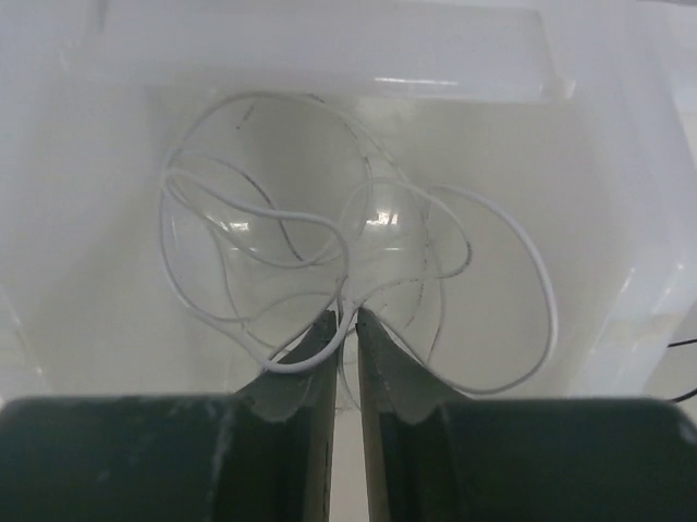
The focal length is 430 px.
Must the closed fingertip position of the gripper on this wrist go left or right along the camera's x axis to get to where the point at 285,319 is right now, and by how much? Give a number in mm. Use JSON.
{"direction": "left", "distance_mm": 24}

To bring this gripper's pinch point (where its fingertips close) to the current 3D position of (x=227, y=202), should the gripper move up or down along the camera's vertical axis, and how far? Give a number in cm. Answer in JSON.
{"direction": "up", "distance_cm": 3.9}

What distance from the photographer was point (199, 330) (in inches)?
6.47

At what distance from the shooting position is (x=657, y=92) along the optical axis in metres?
0.092

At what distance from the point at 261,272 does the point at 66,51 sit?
9.3 cm

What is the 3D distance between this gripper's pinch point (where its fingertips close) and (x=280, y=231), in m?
0.038

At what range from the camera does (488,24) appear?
0.095 m

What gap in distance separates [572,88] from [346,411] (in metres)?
0.156

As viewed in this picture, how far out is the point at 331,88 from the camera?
3.37 inches

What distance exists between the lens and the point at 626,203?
8.1cm

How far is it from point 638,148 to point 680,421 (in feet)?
0.238

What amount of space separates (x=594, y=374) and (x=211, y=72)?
10.2 centimetres

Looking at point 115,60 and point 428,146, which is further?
point 428,146

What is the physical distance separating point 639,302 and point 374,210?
0.284 ft

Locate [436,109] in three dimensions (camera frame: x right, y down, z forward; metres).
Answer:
(0.026, -0.048, 0.129)

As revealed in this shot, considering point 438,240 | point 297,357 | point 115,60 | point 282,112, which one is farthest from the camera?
point 438,240

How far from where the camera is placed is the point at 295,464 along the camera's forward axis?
6.0 cm

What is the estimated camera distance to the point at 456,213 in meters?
0.148

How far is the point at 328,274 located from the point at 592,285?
96 millimetres

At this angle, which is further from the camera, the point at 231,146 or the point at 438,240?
the point at 438,240

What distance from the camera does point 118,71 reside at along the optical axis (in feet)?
0.257

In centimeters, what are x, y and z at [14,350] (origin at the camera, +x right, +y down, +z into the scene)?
(-5.8, 1.4, 7.3)

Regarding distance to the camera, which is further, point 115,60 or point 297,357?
point 297,357

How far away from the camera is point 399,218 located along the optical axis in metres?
0.153

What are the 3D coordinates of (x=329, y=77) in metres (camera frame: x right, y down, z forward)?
(-0.004, -0.038, 0.086)

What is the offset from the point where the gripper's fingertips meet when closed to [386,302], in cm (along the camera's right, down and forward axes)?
(1.6, -0.3, 2.1)

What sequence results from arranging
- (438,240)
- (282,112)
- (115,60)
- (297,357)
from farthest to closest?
(438,240) > (282,112) > (297,357) > (115,60)
